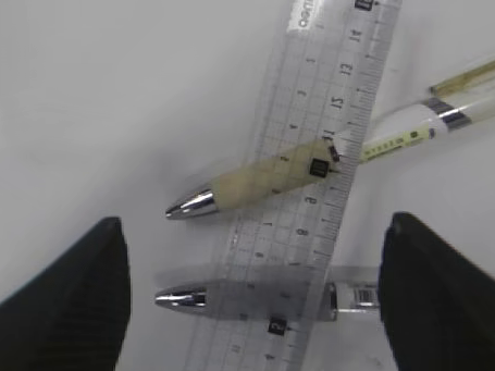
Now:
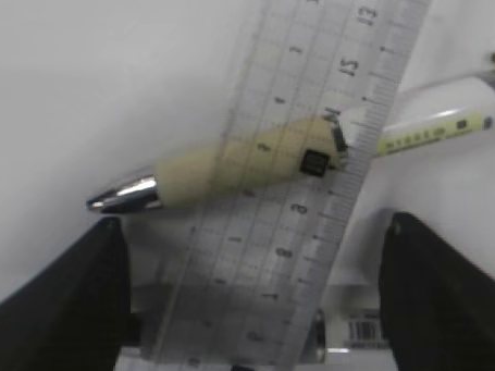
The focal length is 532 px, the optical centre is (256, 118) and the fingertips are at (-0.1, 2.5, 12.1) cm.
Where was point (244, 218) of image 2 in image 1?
[273, 209]
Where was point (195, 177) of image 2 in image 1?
[239, 183]
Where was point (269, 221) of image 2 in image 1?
[290, 210]
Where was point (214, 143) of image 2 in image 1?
[251, 157]
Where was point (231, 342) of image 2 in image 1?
[268, 300]
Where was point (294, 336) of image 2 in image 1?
[313, 293]
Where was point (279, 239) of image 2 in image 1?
[298, 223]
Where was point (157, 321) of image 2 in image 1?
[216, 287]
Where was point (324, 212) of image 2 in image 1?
[328, 202]
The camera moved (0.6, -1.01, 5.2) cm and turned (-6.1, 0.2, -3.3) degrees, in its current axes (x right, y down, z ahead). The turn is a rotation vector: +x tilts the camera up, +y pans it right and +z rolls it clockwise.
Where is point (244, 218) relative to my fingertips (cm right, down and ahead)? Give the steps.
Match in image 1: (273, 209)
Lens distortion: small
Corrected for the turn = (273, 209) rotated by (6.1, -0.2, 3.3) degrees = (267, 152)
Shift in y = 152 - 218 = -66 px
Pixels from centre = 152 - 118 = 34 px
Depth = (focal length * move down - pixels from centre * move ahead) / shift = (532 * (-1.01) - 34 * 5.2) / (-66) = (-537.32 - 176.8) / (-66) = -714.12 / (-66) = 10.8 cm
Right of the camera = (x - centre x) * depth / focal length = (244 - 256) * 10.8 / 532 = -0.2 cm
Down from the camera = (y - centre y) * depth / focal length = (218 - 118) * 10.8 / 532 = 2.0 cm
Offset = (right, down, depth) - fingertips = (-0.2, 2.0, 10.8) - (-0.1, 2.5, 12.1) = (-0.1, -0.5, -1.3) cm
Would closing now pinch that exact spot? maybe
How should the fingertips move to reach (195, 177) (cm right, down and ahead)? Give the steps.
Match in image 1: (239, 183)
Lens distortion: small
Corrected for the turn = (239, 183) rotated by (6.1, -0.2, 3.3) degrees = (235, 125)
Shift in y = 125 - 177 = -52 px
Pixels from centre = 125 - 118 = 7 px
Depth = (focal length * move down - pixels from centre * move ahead) / shift = (532 * (-1.01) - 7 * 5.2) / (-52) = (-537.32 - 36.4) / (-52) = -573.72 / (-52) = 11.0 cm
Right of the camera = (x - centre x) * depth / focal length = (195 - 256) * 11.0 / 532 = -1.3 cm
Down from the camera = (y - centre y) * depth / focal length = (177 - 118) * 11.0 / 532 = 1.2 cm
Offset = (right, down, depth) - fingertips = (-1.3, 1.2, 11.0) - (-0.1, 2.5, 12.1) = (-1.2, -1.3, -1.1) cm
Would closing now pinch that exact spot? maybe
